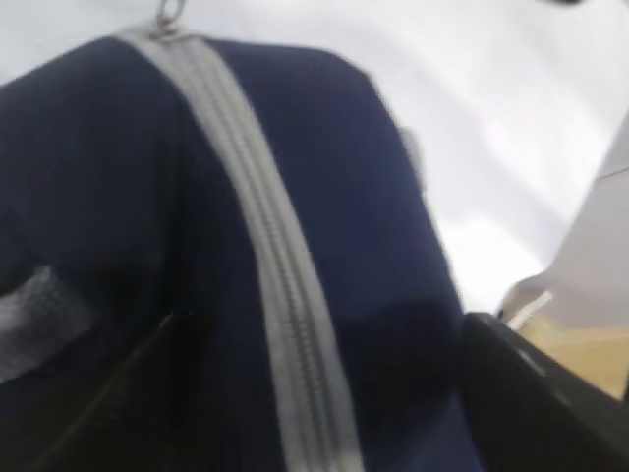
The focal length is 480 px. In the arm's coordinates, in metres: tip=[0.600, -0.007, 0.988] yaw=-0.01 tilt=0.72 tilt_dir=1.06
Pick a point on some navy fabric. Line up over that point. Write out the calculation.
Navy fabric: at (364, 258)
Where the gripper would land: (323, 347)
Error right in the image ≈ 0.001 m
Error up in the image ≈ 0.020 m
Image right, in the arm's axes = (cos(yaw), sin(yaw)) = (cos(-0.01), sin(-0.01)) = (1.000, -0.010)
Image up, in the arm's axes = (-sin(yaw), cos(yaw)) = (0.010, 1.000)
Move = error right × image right + error up × image up = 0.001 × (1.000, -0.010) + 0.020 × (0.010, 1.000) = (0.001, 0.020) m
Goal = tip + move = (0.600, -0.007) + (0.001, 0.020) = (0.601, 0.013) m
Length of the move = √(0.001² + 0.020²) = 0.02002 m
Lined up already (within 0.02 m)? 0.02002 ≥ 0.02, so no
